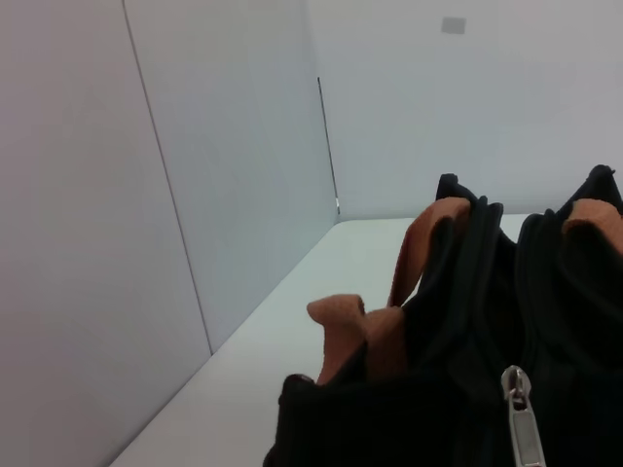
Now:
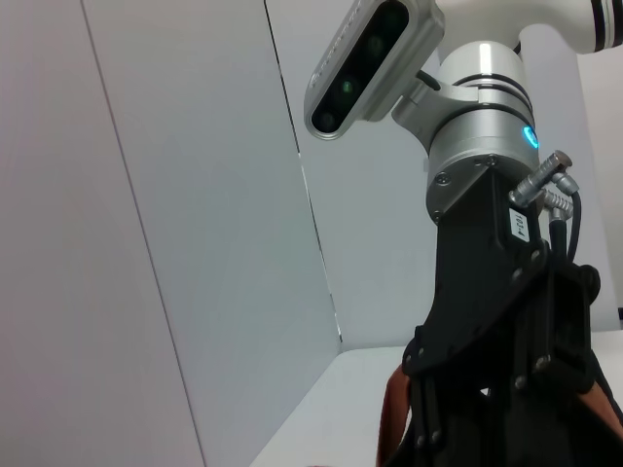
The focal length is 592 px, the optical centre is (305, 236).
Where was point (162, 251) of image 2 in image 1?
[163, 102]
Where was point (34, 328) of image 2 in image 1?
[32, 168]
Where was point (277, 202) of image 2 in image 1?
[284, 63]
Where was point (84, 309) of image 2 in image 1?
[83, 155]
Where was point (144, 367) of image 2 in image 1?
[146, 220]
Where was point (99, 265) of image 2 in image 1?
[98, 109]
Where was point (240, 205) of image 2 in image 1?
[246, 61]
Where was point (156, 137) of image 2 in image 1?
out of view
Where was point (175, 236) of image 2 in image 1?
[177, 87]
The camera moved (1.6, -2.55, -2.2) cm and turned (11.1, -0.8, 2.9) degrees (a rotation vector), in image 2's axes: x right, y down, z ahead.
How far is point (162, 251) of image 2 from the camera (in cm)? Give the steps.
Same point in image 1: (163, 102)
Lens distortion: small
Without the rotation = (163, 102) rotated by (-11.1, 0.8, -2.9) degrees = (171, 226)
Shift in y = 226 − 251 = -25 px
Pixels from centre = 226 − 236 = -10 px
Depth = (focal length × move down − pixels from centre × move ahead) / shift = (592 × (-2.55) − (-10) × (-2.2)) / (-25) = (-1509.6 − 22) / (-25) = -1531.6 / (-25) = 61.3 cm
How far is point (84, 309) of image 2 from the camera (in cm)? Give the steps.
Same point in image 1: (83, 155)
Lens distortion: small
Without the rotation = (83, 155) rotated by (-11.1, 0.8, -2.9) degrees = (93, 281)
Shift in y = 281 − 309 = -28 px
Pixels from centre = 281 − 236 = 45 px
Depth = (focal length × move down − pixels from centre × move ahead) / shift = (592 × (-2.55) − 45 × (-2.2)) / (-28) = (-1509.6 − (-99)) / (-28) = -1410.6 / (-28) = 50.4 cm
